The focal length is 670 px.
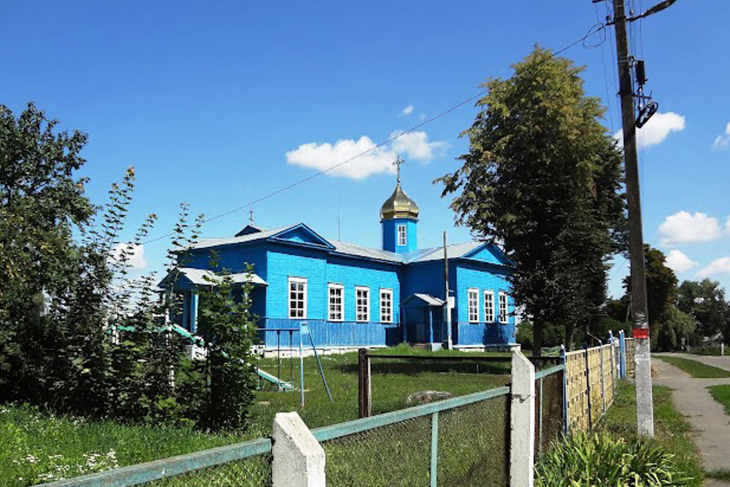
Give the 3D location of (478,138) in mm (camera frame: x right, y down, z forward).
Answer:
(4226, -3936, 25134)

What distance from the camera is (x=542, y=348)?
2795cm

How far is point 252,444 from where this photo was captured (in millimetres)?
2436

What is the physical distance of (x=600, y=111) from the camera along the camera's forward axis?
25.3m

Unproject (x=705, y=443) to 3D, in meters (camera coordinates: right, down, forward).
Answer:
(5.40, 3.17, 10.66)

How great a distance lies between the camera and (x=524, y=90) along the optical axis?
24418mm

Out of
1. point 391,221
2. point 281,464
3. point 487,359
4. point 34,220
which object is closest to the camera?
point 281,464

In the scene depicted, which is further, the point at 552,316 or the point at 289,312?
the point at 289,312

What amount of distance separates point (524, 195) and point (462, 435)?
19462 mm

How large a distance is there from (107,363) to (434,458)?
6.24 m

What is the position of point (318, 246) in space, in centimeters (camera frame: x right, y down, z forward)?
(-214, 15, 3095)

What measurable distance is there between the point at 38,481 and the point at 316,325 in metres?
24.7

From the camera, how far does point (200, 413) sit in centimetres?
829

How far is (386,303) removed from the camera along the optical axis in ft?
118

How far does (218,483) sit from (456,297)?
1353 inches

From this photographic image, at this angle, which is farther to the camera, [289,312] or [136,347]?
[289,312]

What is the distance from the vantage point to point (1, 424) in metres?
8.14

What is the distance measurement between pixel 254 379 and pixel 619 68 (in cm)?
824

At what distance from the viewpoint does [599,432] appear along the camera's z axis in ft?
32.5

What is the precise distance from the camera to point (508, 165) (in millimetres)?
23817

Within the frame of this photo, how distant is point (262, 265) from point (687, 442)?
20628 mm

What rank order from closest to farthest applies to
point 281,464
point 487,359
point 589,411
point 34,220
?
point 281,464, point 487,359, point 589,411, point 34,220

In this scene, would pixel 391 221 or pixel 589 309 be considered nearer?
pixel 589 309
